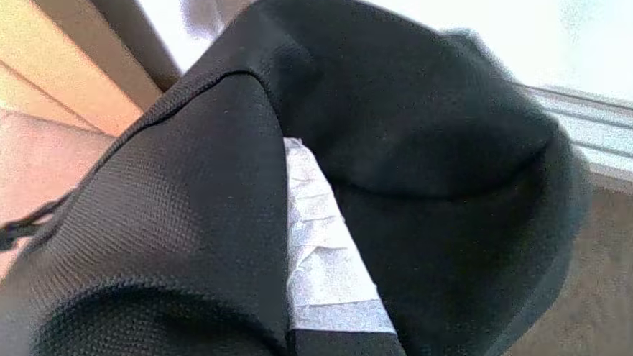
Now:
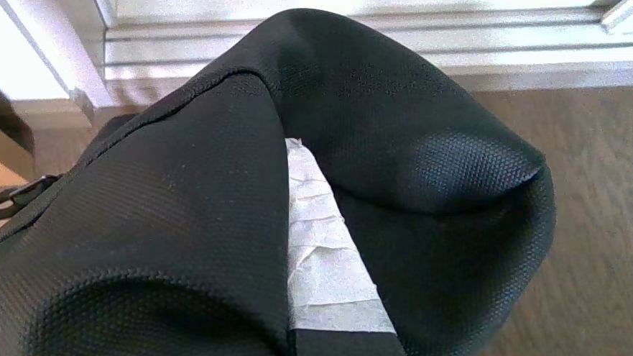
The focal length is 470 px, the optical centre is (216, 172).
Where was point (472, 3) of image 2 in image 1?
out of view
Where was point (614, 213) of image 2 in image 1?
out of view
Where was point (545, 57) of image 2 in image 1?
out of view
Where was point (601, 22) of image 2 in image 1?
out of view
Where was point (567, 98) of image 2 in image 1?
out of view
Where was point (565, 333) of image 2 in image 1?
out of view
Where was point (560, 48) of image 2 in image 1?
out of view
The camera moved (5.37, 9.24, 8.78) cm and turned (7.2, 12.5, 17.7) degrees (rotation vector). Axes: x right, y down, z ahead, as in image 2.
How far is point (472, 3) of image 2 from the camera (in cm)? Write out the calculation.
In image 1: out of view, so can't triangulate
Estimated depth ≈ 68.2 cm
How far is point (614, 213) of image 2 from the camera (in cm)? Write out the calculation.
In image 1: out of view, so can't triangulate
Estimated depth ≈ 66.5 cm
